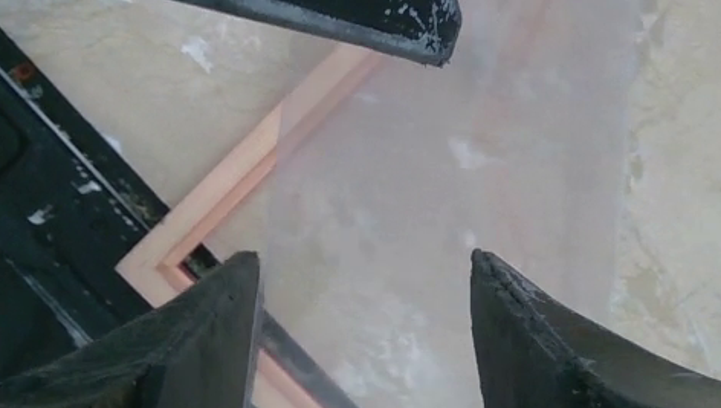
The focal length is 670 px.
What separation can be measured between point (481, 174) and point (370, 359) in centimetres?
11.9

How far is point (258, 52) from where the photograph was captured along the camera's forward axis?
0.367 meters

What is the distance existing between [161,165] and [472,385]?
210mm

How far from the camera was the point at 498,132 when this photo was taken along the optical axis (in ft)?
1.226

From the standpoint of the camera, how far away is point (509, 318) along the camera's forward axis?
105 mm

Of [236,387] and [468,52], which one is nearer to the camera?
[236,387]

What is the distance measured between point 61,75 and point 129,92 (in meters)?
0.038

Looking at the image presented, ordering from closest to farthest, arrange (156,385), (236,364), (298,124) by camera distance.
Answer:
(156,385) < (236,364) < (298,124)

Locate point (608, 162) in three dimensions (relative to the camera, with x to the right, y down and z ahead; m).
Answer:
(0.143, -0.024, 0.376)

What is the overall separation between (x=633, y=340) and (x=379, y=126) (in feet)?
0.616

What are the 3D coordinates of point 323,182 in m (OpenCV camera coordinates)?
(-0.021, -0.012, 0.369)

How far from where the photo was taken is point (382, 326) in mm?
371

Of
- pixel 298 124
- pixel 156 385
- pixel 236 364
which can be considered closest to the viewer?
pixel 156 385

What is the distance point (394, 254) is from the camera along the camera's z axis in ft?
1.219

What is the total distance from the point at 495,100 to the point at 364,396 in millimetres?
180

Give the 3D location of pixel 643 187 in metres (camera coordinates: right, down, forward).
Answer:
(0.163, -0.010, 0.377)

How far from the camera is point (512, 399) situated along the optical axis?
0.340 ft

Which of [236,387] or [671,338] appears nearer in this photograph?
[236,387]

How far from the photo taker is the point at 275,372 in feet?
1.176

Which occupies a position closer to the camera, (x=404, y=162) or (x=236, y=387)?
(x=236, y=387)

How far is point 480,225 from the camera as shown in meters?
0.373

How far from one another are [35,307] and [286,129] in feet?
0.542

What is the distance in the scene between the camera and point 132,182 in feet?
1.204
